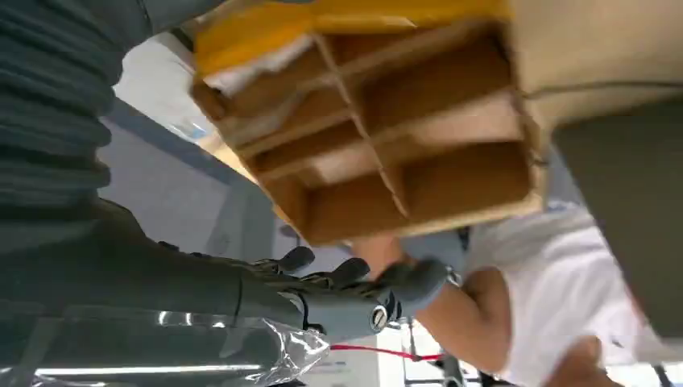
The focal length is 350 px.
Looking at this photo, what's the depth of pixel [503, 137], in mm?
I'd estimate 258 millimetres.
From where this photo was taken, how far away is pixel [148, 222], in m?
Its depth is about 2.424 metres.
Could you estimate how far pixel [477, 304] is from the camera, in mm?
Depth: 739 millimetres.
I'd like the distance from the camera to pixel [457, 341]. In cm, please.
It's about 69.4 centimetres away.
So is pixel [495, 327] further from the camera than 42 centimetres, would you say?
yes
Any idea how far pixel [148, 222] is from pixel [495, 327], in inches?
They're about 94.4 inches apart.
